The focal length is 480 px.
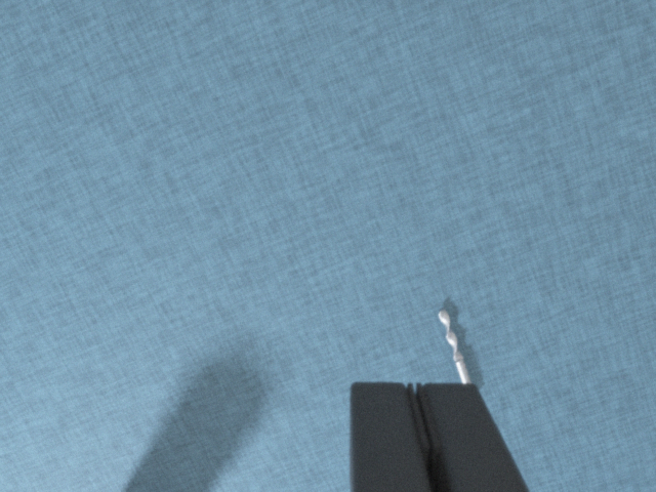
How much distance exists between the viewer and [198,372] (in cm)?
27.3

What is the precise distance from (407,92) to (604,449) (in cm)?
23.3

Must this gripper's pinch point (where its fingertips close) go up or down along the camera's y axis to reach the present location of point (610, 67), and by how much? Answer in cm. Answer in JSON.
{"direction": "up", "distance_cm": 13.2}

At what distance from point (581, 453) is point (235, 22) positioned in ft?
1.00

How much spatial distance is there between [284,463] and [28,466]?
0.508ft

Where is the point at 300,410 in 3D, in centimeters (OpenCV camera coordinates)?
(-1.6, 9.5, 27.7)

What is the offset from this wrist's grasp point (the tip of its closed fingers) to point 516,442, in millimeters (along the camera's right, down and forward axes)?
(88, 70, 159)

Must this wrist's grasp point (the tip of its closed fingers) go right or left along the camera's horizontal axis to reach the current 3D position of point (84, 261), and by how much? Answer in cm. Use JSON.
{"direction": "left", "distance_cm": 15.4}

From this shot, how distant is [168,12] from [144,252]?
122 millimetres

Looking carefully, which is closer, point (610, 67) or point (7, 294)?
point (610, 67)

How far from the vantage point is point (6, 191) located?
0.25 m

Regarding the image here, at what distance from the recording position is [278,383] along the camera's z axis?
0.899 ft

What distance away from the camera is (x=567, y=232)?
0.828 ft

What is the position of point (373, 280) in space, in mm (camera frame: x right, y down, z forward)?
(25, 19, 260)

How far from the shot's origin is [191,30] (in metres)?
0.23

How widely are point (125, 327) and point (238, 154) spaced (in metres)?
0.12

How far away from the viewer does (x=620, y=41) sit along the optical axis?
9.14 inches

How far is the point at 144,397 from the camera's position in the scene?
27.7 cm

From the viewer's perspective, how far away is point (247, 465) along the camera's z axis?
0.937 ft

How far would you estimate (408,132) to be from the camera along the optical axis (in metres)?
0.24

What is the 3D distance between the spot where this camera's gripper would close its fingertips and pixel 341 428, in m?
0.17

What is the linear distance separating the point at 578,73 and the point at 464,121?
0.193ft

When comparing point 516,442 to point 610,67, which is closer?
point 610,67

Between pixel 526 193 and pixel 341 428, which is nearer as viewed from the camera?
pixel 526 193

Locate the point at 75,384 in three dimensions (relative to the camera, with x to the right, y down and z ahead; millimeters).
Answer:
(-146, 80, 276)
